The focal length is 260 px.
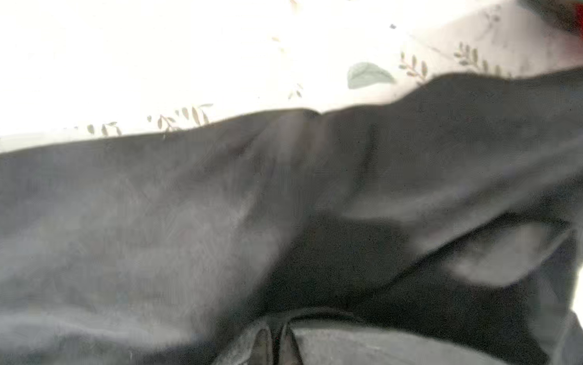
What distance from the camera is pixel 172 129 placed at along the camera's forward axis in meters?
0.13

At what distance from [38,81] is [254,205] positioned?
120 mm

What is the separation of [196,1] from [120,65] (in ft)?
0.15

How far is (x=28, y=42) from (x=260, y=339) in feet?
0.54

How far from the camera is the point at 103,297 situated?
0.392 ft

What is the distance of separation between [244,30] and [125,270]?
0.396ft

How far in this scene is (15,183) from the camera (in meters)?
0.12

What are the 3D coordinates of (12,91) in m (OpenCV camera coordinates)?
(-0.138, -0.042, 0.124)

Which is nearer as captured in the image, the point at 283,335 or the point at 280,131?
the point at 283,335

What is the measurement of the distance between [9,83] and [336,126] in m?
0.16

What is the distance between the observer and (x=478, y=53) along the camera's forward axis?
12.6cm

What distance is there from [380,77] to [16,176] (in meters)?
0.18

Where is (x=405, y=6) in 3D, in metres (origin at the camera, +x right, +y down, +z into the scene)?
(0.050, -0.072, 0.122)

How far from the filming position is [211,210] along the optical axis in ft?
0.41

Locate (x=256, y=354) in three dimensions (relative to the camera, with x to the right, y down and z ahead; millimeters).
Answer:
(-11, 48, 75)

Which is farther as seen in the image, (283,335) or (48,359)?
(48,359)

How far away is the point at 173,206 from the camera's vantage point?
4.90 inches

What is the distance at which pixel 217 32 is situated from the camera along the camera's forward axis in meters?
0.12

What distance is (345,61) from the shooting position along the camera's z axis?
0.412 feet

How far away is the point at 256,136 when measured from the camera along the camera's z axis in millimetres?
124

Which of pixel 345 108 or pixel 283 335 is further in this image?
pixel 345 108
